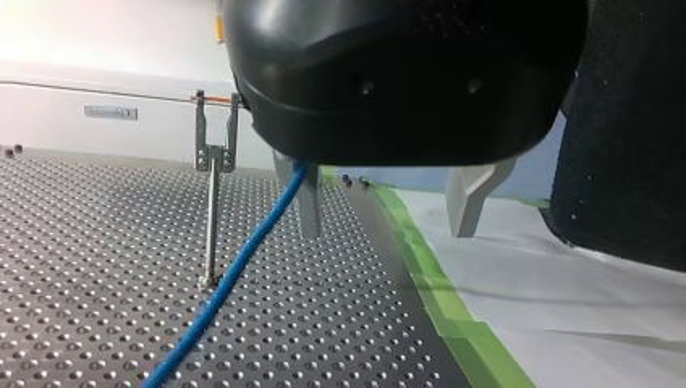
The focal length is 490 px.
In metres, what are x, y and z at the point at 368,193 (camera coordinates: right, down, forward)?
(0.031, -0.026, 0.776)

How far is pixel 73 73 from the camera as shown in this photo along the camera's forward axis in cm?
123.9

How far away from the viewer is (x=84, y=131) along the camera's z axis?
116.9 centimetres

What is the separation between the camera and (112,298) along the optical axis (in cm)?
39.6

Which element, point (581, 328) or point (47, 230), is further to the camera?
point (47, 230)

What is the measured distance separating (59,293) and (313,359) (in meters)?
0.213

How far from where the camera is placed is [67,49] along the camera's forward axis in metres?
1.339

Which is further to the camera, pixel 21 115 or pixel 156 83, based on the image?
pixel 156 83

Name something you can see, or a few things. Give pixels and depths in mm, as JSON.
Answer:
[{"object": "clip", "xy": [215, 149], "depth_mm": 402}, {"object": "thin post", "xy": [212, 235], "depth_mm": 428}]

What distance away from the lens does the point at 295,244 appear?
1.789ft

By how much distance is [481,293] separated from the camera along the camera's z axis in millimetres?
504

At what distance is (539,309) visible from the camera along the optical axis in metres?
0.495

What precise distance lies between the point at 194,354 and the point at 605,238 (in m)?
0.626

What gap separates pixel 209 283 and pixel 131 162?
15.67 inches

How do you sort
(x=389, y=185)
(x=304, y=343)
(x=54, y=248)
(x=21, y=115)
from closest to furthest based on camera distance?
(x=304, y=343), (x=54, y=248), (x=389, y=185), (x=21, y=115)

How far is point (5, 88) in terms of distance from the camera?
111.1cm

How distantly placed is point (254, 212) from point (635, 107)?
0.541 m

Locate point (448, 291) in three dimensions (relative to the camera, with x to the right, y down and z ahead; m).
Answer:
(0.100, 0.082, 0.490)
